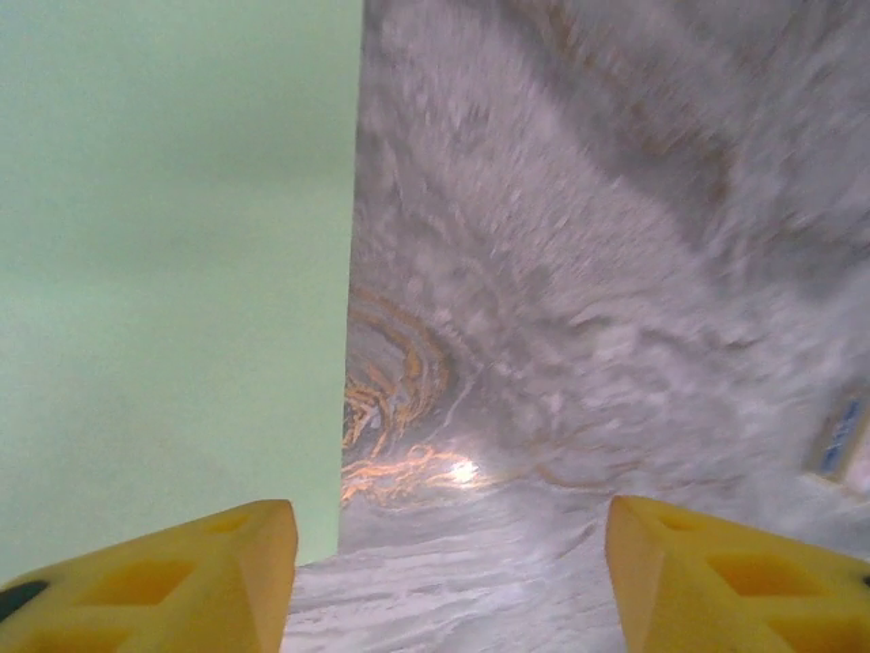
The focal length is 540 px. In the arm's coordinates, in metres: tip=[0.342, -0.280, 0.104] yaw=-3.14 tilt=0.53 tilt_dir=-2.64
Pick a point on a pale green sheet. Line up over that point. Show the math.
Pale green sheet: at (177, 135)
Where the gripper would land: (321, 388)
Error right in the image ≈ -0.035 m
Error up in the image ≈ 0.075 m
Image right, in the arm's axes = (cos(yaw), sin(yaw)) = (cos(-3.14), sin(-3.14)) = (-1.000, -0.002)
Image up, in the arm's axes = (-sin(yaw), cos(yaw)) = (0.002, -1.000)
Move = error right × image right + error up × image up = -0.035 × (-1.000, -0.002) + 0.075 × (0.002, -1.000) = (0.035, -0.075) m
New position = tip + move = (0.342, -0.280) + (0.035, -0.075) = (0.377, -0.355) m
Distance to move = √(0.035² + (-0.075)²) = 0.083 m
Lined up already (within 0.02 m)? 0.083 ≥ 0.02, so no
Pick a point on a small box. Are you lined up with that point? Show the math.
Small box: at (838, 459)
Where the gripper would land: (321, 388)
Error right in the image ≈ 0.295 m
Error up in the image ≈ -0.083 m
Image right, in the arm's axes = (cos(yaw), sin(yaw)) = (cos(-3.14), sin(-3.14)) = (-1.000, -0.002)
Image up, in the arm's axes = (-sin(yaw), cos(yaw)) = (0.002, -1.000)
Move = error right × image right + error up × image up = 0.295 × (-1.000, -0.002) + (-0.083) × (0.002, -1.000) = (-0.295, 0.082) m
New position = tip + move = (0.342, -0.280) + (-0.295, 0.082) = (0.047, -0.198) m
Distance to move = √((-0.295)² + 0.082²) = 0.306 m
Lined up (within 0.02 m)? 0.306 ≥ 0.02, so no
